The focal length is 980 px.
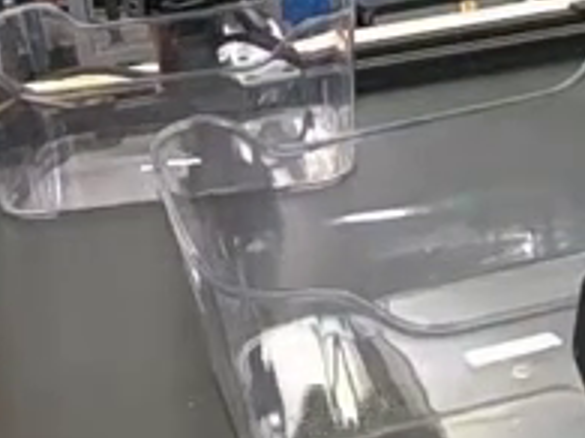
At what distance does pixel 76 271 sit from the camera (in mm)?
543

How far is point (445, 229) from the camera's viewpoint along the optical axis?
0.502m

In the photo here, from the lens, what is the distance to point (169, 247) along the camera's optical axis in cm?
55.9

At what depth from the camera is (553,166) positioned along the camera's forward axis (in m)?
0.489

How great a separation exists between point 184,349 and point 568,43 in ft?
1.569

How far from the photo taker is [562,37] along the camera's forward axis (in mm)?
799

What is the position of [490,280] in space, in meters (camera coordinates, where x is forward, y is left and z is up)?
(0.481, -0.092, -0.028)

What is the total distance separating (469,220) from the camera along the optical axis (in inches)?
19.84

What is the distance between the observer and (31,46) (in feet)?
1.955

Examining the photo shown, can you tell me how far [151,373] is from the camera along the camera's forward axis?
44.1 centimetres

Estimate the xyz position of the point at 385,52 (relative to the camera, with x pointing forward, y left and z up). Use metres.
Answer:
(0.792, -0.073, 0.136)

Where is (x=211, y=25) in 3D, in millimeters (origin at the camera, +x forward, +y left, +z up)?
(602, 52, 122)

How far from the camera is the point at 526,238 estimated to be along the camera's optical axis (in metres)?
0.497
